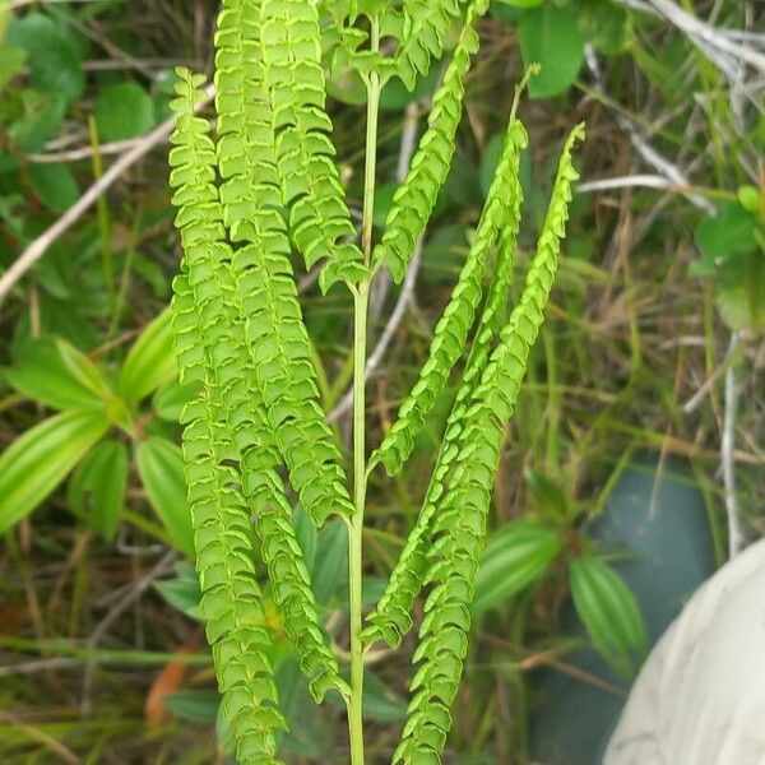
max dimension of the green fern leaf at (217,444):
183 mm
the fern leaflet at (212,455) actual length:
181 mm
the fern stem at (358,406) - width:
3 mm
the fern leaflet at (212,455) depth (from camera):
394 mm
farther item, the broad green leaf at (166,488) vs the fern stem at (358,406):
the broad green leaf
